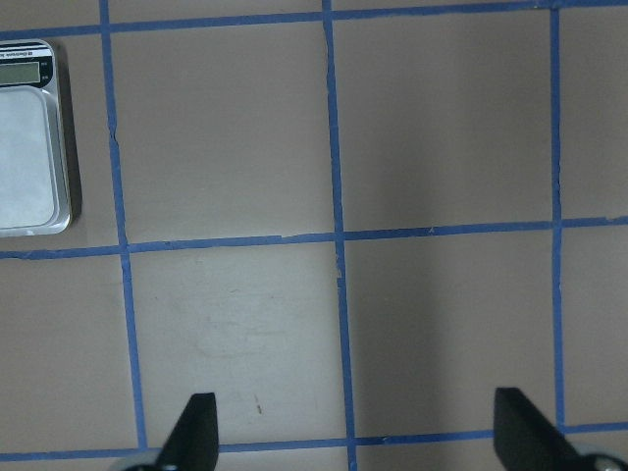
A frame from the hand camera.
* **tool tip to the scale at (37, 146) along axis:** 0.315 metres
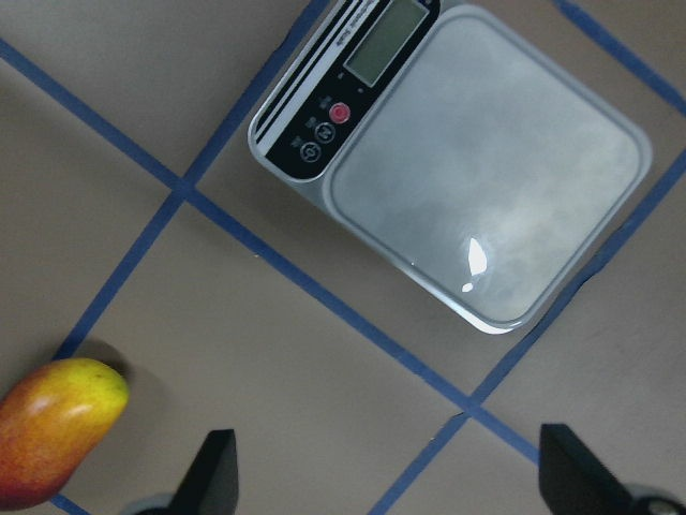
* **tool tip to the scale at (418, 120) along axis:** 0.133 metres
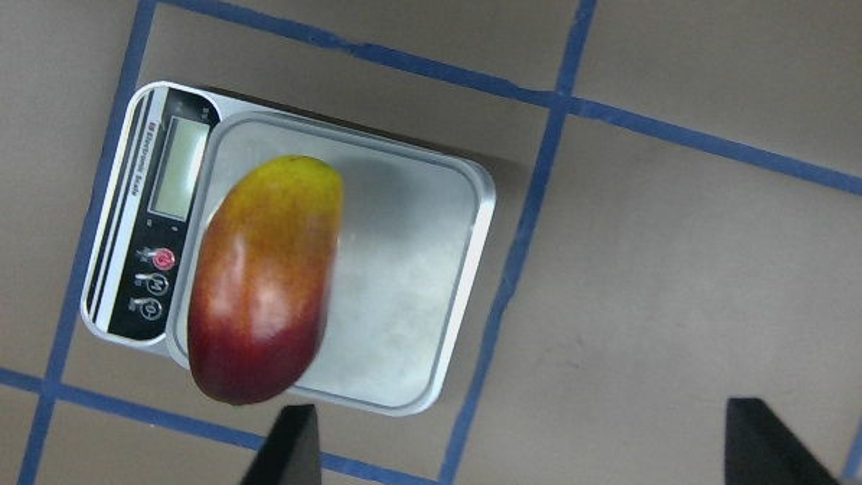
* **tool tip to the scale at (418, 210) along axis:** 0.192 metres
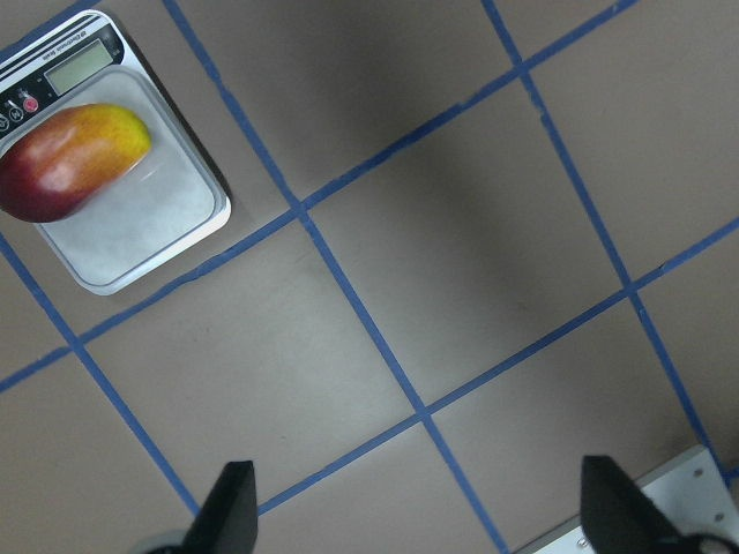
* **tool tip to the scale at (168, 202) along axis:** 0.298 metres
